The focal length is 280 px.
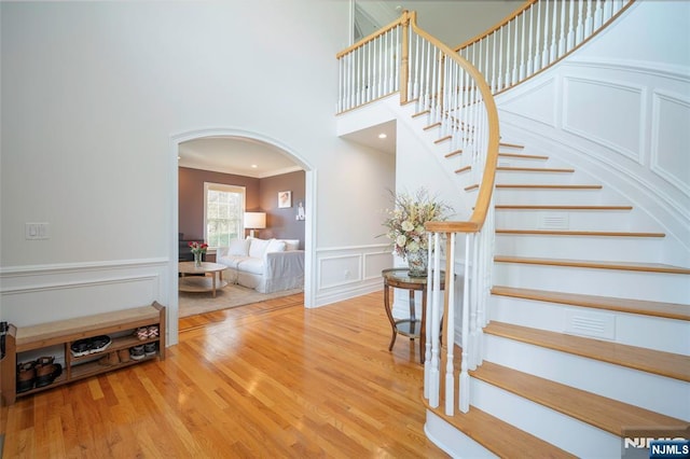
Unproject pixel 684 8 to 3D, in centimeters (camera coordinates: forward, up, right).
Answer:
(200, 158, 242)

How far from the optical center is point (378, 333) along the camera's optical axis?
2953 millimetres

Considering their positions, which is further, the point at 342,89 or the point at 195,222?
the point at 195,222

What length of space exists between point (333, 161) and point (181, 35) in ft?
7.24

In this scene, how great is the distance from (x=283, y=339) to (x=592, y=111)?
364 cm

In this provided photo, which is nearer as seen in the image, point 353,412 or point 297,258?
point 353,412

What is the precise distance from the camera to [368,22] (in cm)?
515

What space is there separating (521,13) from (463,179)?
2416 mm

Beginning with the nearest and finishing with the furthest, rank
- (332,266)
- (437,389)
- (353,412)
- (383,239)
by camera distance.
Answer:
(437,389) → (353,412) → (332,266) → (383,239)

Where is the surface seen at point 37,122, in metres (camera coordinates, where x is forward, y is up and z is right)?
(2.02, 0.77, -2.22)

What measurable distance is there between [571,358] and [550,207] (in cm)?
132

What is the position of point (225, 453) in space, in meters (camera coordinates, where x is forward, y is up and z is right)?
(1.40, -1.12, -0.59)

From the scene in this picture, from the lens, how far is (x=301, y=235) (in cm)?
673

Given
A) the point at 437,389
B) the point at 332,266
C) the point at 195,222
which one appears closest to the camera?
the point at 437,389

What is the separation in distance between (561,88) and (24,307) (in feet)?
16.5

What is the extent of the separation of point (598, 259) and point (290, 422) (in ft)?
7.44

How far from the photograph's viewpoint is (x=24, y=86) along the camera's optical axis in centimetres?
197

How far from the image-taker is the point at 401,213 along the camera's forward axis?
252 cm

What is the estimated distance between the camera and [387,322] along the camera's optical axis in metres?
3.27

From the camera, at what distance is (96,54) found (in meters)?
2.26

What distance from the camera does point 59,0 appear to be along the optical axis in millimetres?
2100

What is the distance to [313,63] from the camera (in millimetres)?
3922

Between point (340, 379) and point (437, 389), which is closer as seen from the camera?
point (437, 389)
